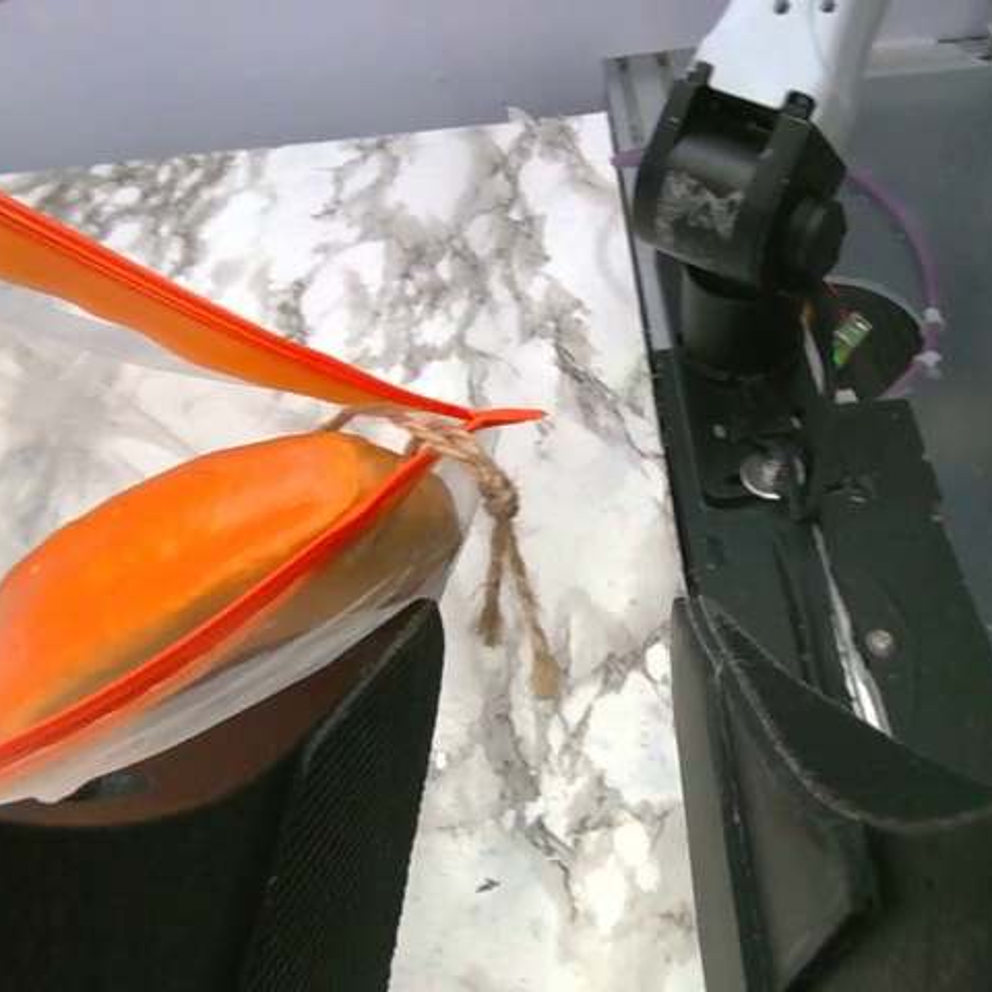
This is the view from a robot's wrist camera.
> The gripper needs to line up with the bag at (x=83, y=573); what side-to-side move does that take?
Left by 7.0 cm
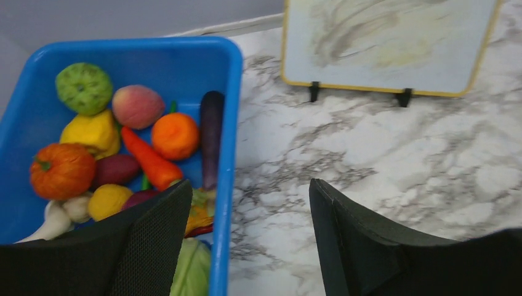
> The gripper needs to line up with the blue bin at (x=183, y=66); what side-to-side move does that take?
Left by 10.9 cm
